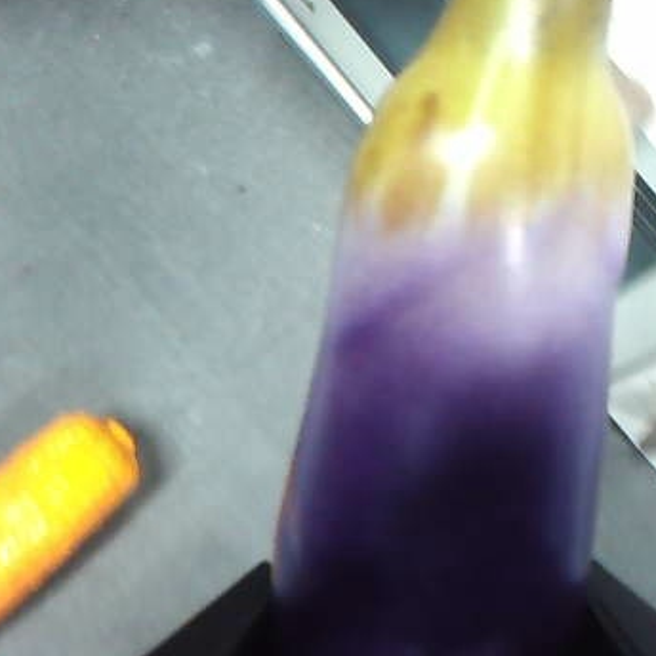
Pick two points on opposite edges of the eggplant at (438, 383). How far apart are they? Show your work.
Real span ≈ 3.3 cm
Edges: (314, 374), (605, 395)
Apparent span = √((605 − 314)² + (395 − 374)²) = 292 px
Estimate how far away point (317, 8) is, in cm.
41.6
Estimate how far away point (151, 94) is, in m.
0.444
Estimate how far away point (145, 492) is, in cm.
39.7
